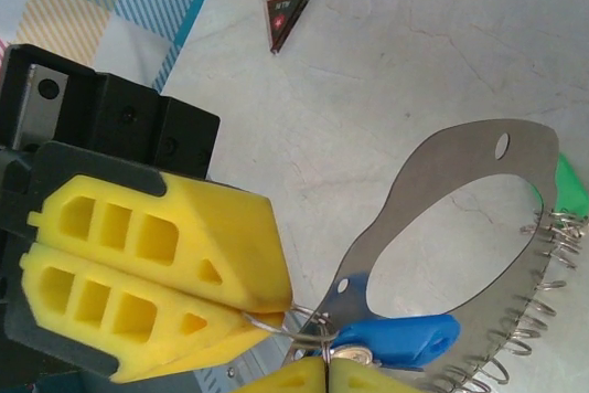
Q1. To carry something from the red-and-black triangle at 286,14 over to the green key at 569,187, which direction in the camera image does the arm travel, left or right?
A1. Right

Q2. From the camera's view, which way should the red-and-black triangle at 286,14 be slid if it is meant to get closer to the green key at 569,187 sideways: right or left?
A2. Right

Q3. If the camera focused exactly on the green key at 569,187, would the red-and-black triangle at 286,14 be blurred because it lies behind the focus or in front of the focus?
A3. Behind the focus

